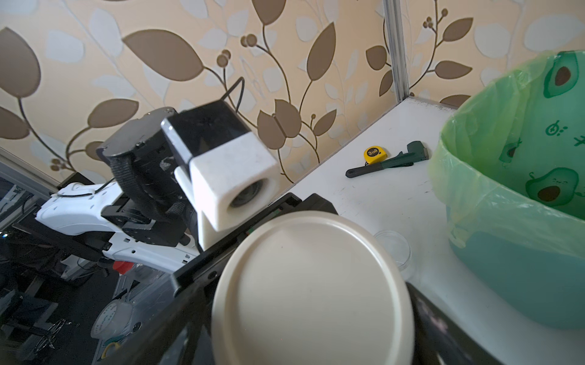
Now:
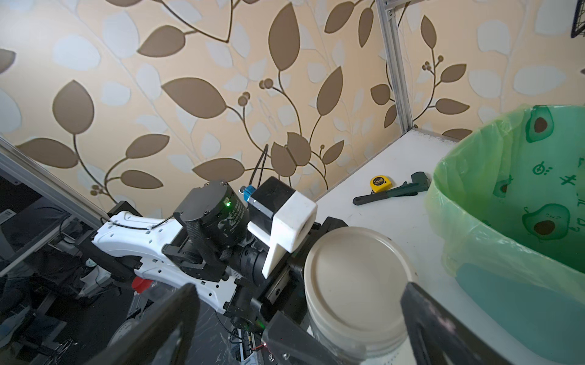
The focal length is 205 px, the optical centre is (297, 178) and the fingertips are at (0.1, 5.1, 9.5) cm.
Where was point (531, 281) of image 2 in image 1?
[555, 249]
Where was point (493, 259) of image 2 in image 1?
[510, 227]
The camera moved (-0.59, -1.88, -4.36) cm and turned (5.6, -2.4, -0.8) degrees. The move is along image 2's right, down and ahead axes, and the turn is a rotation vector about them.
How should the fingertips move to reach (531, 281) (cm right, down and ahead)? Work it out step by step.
Same point in image 1: (555, 249)
Lens distortion: small
With the camera's turn undone = (555, 249) rotated by (-5.6, 2.4, 0.8) degrees = (589, 281)
Disparity in x = 589 - 531 = 58 px
Pixels from centre = 589 - 297 = 292 px
Depth = (focal length * move right - pixels from centre * move ahead) / disparity = (205 * (-0.59) - 292 * (-4.36)) / 58 = (-120.95 - (-1273.12)) / 58 = 1152.17 / 58 = 19.9 cm
Right of the camera ≈ 22.8 cm
Down from the camera ≈ 9.3 cm
Offset = (right, down, depth) - fingertips = (22.8, 9.3, 19.9) - (0.1, 5.1, 9.5) = (22.7, 4.2, 10.4) cm
If I closed now, would that point be between the fingertips? no
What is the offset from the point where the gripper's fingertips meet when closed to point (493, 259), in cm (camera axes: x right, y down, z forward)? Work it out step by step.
Same point in image 1: (510, 227)
Lens distortion: small
With the camera's turn undone = (510, 227) rotated by (-5.6, 2.4, 0.8) degrees = (535, 255)
Disparity in x = 535 - 493 = 42 px
Pixels from centre = 535 - 297 = 238 px
Depth = (focal length * move right - pixels from centre * move ahead) / disparity = (205 * (-0.59) - 238 * (-4.36)) / 42 = (-120.95 - (-1037.68)) / 42 = 916.73 / 42 = 21.8 cm
Right of the camera ≈ 20.9 cm
Down from the camera ≈ 8.1 cm
Offset = (right, down, depth) - fingertips = (20.9, 8.1, 21.8) - (0.1, 5.1, 9.5) = (20.8, 3.0, 12.3) cm
If I closed now, would that point be between the fingertips? no
